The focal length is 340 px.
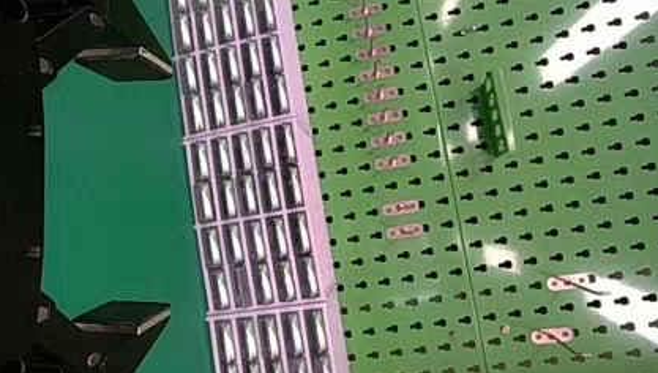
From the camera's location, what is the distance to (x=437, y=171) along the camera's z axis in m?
0.722

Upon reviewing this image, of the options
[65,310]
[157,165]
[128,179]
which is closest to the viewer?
[65,310]

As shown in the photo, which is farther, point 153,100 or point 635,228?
point 635,228

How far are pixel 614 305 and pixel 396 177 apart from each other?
1.602 feet

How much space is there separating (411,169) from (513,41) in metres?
0.344

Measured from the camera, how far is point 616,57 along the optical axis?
68.0cm

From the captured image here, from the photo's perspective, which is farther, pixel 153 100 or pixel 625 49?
pixel 625 49

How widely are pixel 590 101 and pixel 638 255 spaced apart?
31.4 cm

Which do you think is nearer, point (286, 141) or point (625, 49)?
point (286, 141)

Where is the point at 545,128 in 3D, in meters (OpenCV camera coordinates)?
(0.443, -0.118, 0.693)

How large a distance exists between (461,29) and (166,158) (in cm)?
65.3

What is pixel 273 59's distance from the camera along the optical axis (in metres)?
0.634

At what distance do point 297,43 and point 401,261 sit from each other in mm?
542

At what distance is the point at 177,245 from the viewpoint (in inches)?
22.61

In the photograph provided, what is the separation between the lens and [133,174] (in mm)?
502

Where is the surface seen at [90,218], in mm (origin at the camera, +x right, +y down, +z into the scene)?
(-293, 40, 415)

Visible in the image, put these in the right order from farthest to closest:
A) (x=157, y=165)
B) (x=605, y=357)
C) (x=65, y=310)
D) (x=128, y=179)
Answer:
1. (x=605, y=357)
2. (x=157, y=165)
3. (x=128, y=179)
4. (x=65, y=310)

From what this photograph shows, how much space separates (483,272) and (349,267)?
0.277 metres

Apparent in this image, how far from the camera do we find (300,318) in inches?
23.06

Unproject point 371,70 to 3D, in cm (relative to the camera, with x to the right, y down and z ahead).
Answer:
(9.4, -25.7, 75.7)

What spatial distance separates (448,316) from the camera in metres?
0.699

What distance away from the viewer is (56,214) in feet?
1.220

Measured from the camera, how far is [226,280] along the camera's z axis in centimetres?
61.4
